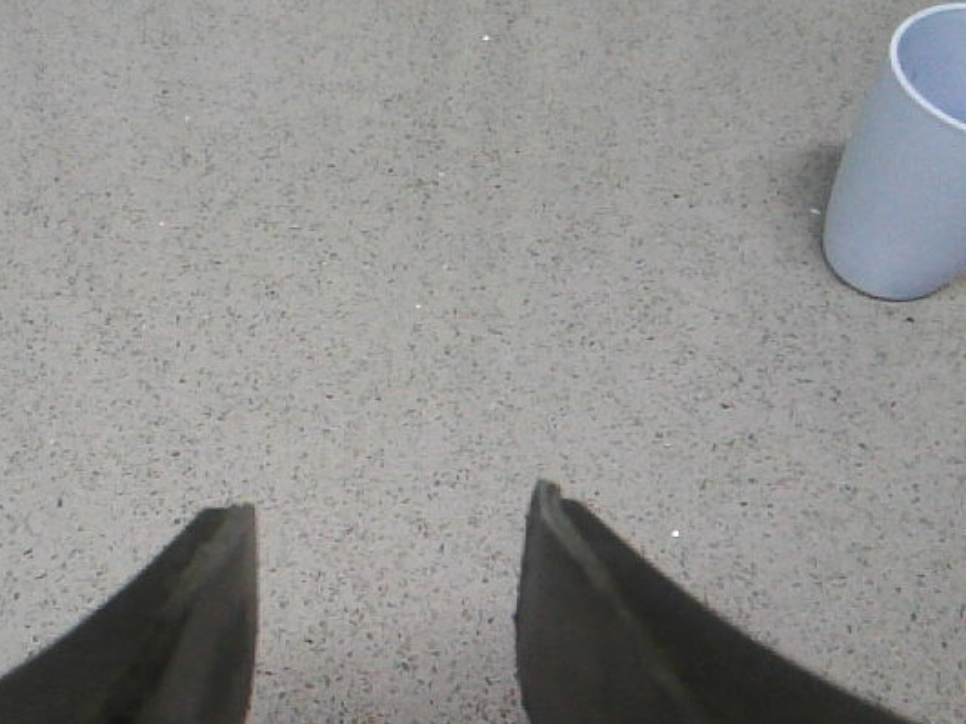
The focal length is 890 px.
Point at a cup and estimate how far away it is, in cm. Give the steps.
Location: (895, 219)
Edge pixels: (894, 33), (894, 299)
Apparent span = 299 - 33 = 266 px
True span ≈ 11.4 cm
Depth = focal length × true span / apparent span = 890 × 11.4 / 266 = 38.1 cm
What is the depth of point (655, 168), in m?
0.446
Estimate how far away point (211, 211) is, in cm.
44.2
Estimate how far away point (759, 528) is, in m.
0.341
